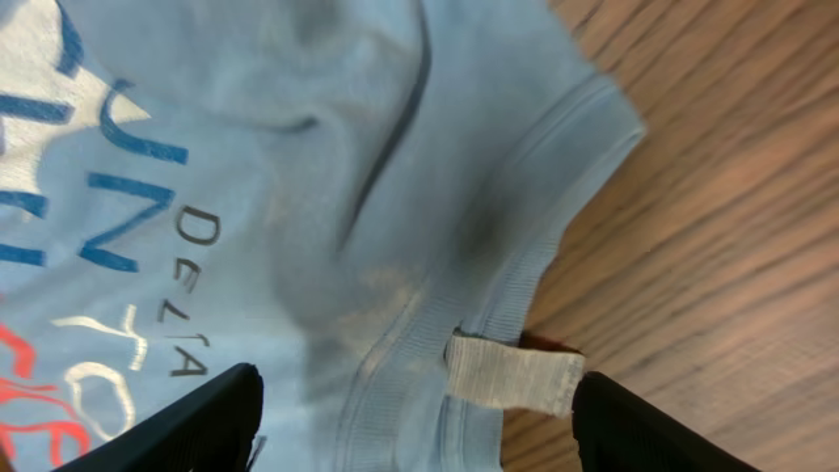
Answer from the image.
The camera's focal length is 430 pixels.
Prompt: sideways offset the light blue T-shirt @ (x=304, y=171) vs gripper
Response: left: 3.8cm

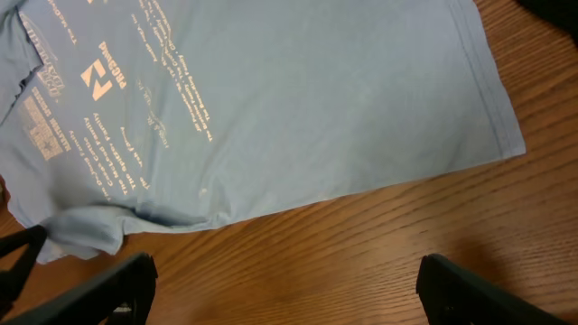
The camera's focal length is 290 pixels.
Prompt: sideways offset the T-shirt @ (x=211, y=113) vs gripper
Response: left: 8.0cm

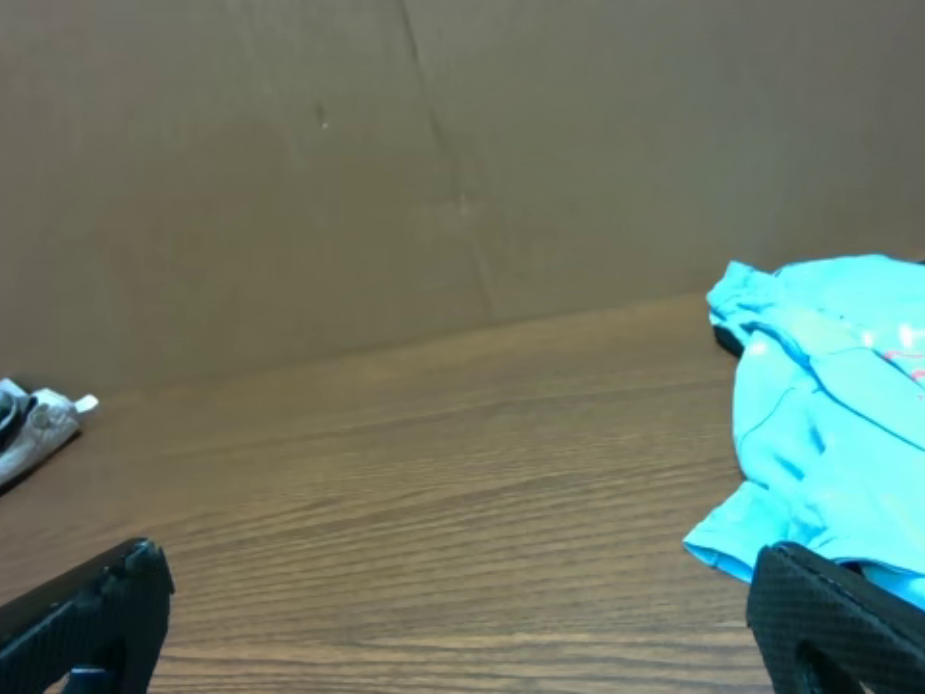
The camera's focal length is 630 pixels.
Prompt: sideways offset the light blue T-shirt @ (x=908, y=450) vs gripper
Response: right: 21.0cm

